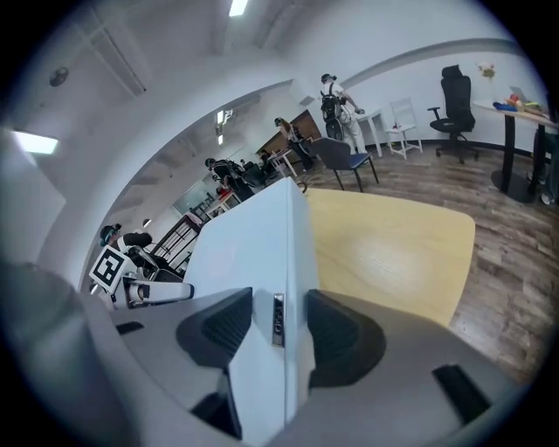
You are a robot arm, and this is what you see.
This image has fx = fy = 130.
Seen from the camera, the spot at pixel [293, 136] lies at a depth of 3.08 metres.
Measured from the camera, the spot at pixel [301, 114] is 3.30 metres away.
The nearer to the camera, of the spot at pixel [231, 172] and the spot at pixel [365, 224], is the spot at pixel [365, 224].
